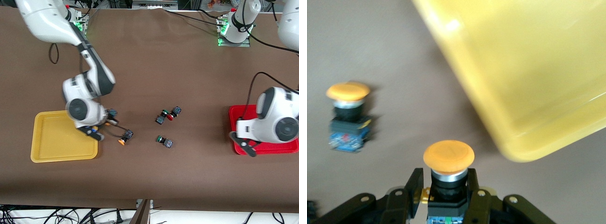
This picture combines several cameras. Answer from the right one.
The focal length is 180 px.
### Hey, which is nearer the camera, the yellow tray at [531, 70] or the orange-yellow button at [448, 161]? Tell me briefly.
The orange-yellow button, I think.

### I'm about to grab the orange-yellow button at [448, 161]. How wide is it (millimeters)? Tell me briefly.
About 40 mm.

